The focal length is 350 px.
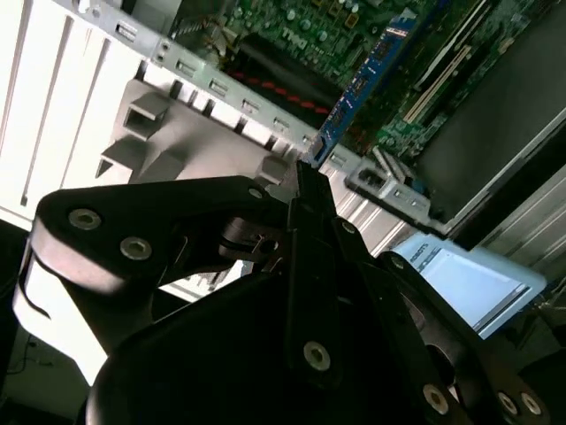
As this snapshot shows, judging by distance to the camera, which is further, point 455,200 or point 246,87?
point 455,200

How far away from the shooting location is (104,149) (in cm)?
41.8

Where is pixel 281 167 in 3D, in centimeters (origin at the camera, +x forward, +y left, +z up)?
(40.3, 0.0, 4.8)

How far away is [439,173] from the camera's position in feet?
1.080

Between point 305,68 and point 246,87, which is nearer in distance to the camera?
point 246,87

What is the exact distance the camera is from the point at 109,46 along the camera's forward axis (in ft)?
1.181

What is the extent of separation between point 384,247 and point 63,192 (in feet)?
1.448

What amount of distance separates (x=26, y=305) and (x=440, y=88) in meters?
0.378

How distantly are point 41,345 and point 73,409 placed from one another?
1.749ft

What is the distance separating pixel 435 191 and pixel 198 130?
0.845ft

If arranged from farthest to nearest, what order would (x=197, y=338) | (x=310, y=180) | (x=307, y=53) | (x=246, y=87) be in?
(x=307, y=53) > (x=246, y=87) > (x=310, y=180) > (x=197, y=338)

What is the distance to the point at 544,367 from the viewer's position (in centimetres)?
113.5

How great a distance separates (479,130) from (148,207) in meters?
0.304

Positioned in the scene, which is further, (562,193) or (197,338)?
(562,193)

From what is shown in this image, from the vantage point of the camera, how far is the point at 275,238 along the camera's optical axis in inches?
4.61

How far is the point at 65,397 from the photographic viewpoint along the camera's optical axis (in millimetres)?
1921

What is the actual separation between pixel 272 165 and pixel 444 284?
0.920ft

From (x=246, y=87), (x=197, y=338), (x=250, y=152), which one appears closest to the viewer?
(x=197, y=338)

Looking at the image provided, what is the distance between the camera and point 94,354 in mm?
68

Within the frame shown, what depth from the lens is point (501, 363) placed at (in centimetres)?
9.5

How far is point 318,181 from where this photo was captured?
0.503 ft

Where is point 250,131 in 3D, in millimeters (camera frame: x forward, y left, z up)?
(401, 36, 89)

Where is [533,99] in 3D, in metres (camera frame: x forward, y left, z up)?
(0.254, -0.185, 0.081)
